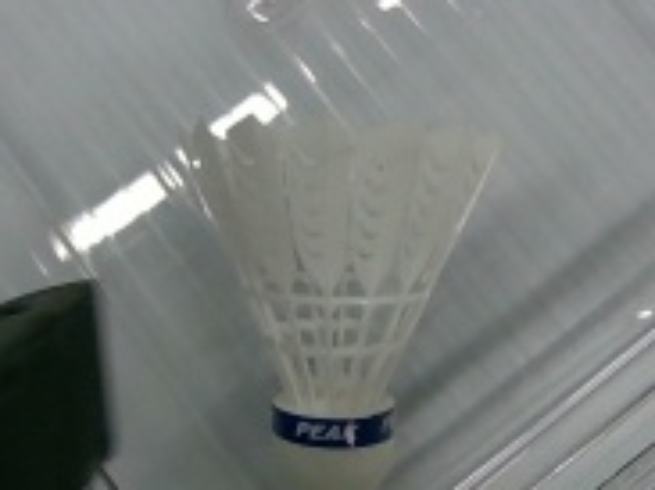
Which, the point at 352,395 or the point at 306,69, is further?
the point at 306,69

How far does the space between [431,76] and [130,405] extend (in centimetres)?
10.8

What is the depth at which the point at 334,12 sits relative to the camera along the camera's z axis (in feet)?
0.648

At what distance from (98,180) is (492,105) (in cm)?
9.8

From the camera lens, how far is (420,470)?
17.9 cm

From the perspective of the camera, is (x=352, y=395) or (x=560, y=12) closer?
(x=352, y=395)

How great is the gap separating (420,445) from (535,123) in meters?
0.084

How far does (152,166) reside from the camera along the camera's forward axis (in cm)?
19.2

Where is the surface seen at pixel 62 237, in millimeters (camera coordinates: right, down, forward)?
(-63, -1, 189)

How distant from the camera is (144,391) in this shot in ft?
0.600

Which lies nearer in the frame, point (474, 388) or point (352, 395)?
point (352, 395)

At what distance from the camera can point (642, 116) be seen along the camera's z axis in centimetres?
19.2

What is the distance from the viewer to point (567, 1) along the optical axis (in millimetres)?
197

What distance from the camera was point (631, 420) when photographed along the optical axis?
7.06 inches

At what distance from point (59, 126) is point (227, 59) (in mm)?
44

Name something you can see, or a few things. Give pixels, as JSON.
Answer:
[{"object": "white feather shuttlecock", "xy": [348, 295]}]

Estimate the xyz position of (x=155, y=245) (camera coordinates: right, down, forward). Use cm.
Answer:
(-4.1, 0.0, 18.9)

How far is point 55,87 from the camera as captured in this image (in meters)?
0.196
